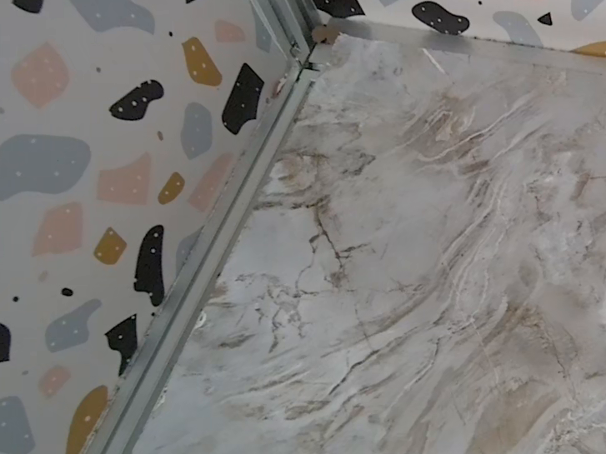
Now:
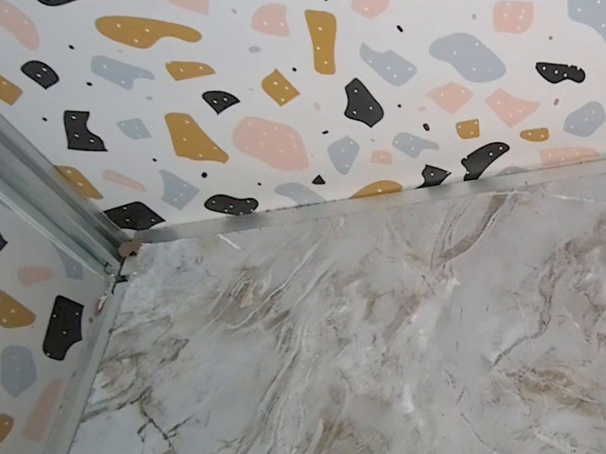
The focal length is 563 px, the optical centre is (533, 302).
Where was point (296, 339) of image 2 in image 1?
[491, 196]
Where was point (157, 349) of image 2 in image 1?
[341, 157]
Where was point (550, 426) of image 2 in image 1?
out of view
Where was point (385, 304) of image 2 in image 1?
[598, 190]
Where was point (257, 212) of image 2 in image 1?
[465, 36]
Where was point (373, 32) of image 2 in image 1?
out of view
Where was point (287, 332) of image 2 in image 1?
[483, 186]
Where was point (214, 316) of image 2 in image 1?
[406, 141]
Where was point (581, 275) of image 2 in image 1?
out of view
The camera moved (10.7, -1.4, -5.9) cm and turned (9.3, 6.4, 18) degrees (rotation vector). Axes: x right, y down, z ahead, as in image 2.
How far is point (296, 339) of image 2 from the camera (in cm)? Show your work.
In image 1: (491, 196)
Lens distortion: small, but non-square pixels can throw off triangulation
Depth by eye ≈ 45.2 cm
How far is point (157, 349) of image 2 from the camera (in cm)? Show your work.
In image 1: (341, 157)
Lens distortion: small, but non-square pixels can throw off triangulation
Depth by eye ≈ 46.4 cm
